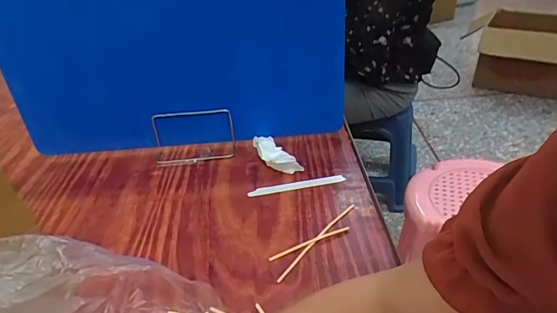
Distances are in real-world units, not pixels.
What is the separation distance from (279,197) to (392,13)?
644 millimetres

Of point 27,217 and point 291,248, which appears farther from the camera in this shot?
point 291,248

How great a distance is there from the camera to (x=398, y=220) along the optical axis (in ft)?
4.879

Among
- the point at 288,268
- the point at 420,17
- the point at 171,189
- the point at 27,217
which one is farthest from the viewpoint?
the point at 420,17

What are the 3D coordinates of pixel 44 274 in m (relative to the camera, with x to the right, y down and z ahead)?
(-0.203, 0.103, 0.357)

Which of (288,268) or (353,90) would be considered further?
(353,90)

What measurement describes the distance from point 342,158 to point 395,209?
0.843 meters

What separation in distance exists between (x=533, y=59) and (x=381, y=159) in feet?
3.106

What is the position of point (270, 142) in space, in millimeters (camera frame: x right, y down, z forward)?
(-15, -26, 760)

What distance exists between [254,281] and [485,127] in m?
1.778

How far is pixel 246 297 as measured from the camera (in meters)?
0.509

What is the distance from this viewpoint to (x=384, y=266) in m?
0.545

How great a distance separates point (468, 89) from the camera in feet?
7.614

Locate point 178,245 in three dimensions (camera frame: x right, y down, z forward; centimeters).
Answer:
(-14.0, 12.5, 57.8)

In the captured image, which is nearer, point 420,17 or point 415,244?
point 415,244

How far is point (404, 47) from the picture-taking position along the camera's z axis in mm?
1172

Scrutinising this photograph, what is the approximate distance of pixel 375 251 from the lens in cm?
56.0

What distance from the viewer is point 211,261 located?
0.560 meters

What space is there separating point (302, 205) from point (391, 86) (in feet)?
2.326

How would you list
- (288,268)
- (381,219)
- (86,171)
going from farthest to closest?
(86,171)
(381,219)
(288,268)

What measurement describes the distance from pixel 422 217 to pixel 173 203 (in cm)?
52.6

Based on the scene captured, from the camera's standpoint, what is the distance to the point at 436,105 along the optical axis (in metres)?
2.167

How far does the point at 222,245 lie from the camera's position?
0.591 m
